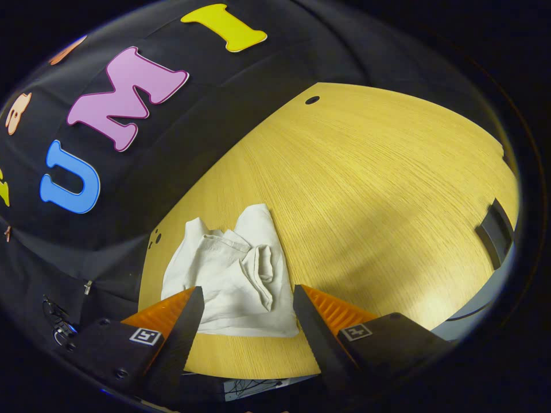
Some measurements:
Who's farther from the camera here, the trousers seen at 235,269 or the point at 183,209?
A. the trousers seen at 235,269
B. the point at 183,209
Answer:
B.
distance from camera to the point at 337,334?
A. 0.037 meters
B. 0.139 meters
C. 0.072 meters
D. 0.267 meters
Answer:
C.
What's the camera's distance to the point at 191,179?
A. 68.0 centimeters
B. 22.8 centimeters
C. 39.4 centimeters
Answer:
A.
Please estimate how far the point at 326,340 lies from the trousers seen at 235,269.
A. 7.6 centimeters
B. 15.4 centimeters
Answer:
B.
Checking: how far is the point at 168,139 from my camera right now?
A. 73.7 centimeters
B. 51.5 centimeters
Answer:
B.
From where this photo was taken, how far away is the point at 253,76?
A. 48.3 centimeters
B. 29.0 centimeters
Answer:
A.
